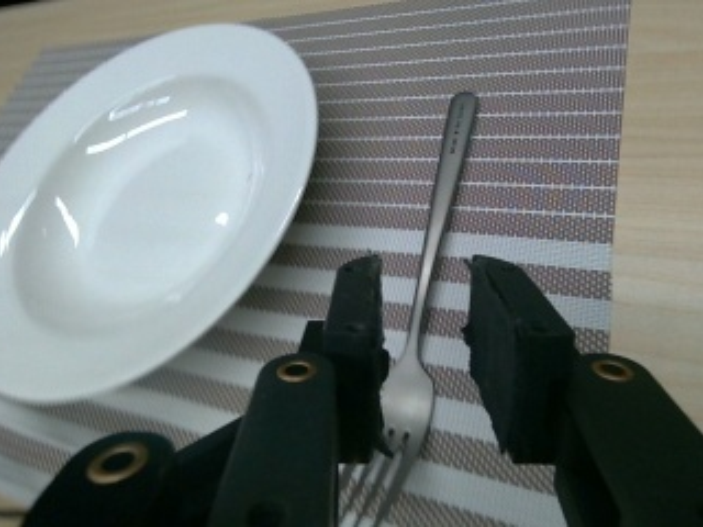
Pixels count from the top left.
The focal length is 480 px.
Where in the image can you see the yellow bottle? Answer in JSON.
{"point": null}
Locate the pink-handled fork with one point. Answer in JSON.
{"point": null}
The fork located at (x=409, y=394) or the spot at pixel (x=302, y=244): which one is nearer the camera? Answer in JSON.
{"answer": "fork located at (x=409, y=394)"}
